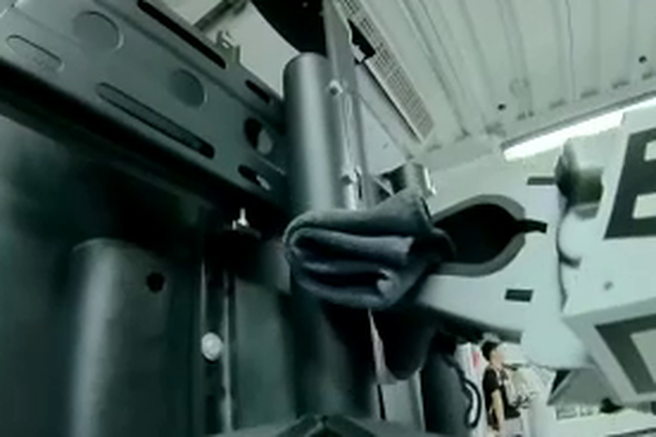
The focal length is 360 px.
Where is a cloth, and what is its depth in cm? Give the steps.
Location: (357, 260)
Edges: (292, 273), (448, 239)
Size in the image = sqrt((448 - 292)^2 + (273 - 239)^2) = 160 px
True size ≈ 7.9 cm
Depth = focal length * true size / size in the image = 360 * 7.9 / 160 = 17.8 cm
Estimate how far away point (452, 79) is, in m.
1.97
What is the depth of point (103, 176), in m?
0.24
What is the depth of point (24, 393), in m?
0.16
